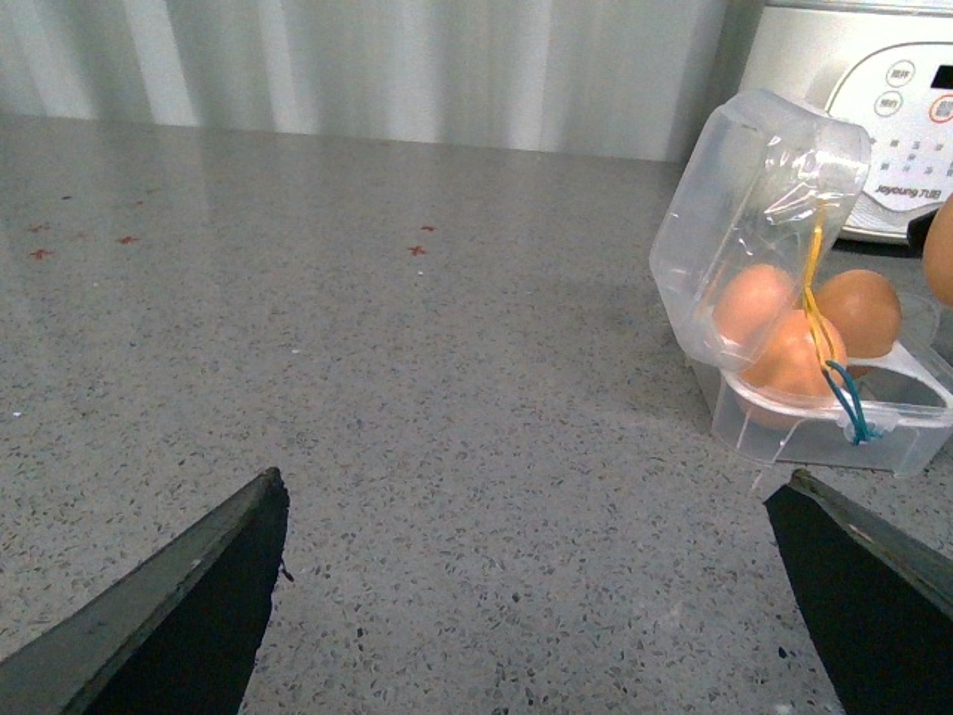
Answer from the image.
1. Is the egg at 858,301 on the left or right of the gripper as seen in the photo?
Right.
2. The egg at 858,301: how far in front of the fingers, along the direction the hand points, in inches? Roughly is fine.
Approximately 7in.
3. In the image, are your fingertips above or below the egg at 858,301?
Below.
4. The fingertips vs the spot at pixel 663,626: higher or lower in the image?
Higher.
